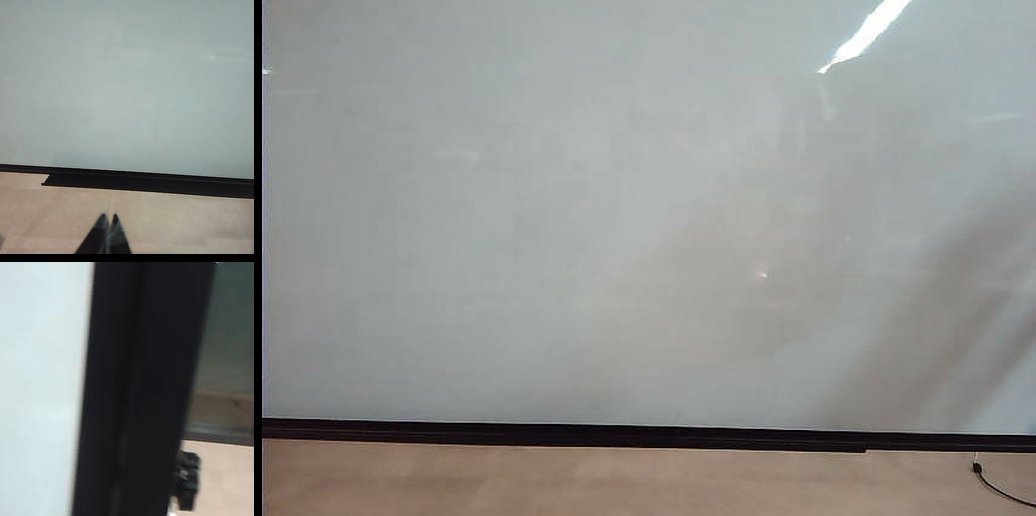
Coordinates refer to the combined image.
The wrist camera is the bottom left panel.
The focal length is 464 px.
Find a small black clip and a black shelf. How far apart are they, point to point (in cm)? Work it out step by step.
Small black clip: at (188, 477), depth: about 18.0 cm
Black shelf: at (143, 490), depth: about 16.8 cm
Gap across the image: about 1.6 cm
Depth gap = 18.0 - 16.8 = 1.2 cm
Distance = sqrt(gap across the image^2 + depth gap^2) = sqrt(1.6^2 + 1.2^2) = 2.0 cm
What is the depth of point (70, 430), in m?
0.17
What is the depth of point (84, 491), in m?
0.18
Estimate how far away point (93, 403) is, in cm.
16.4
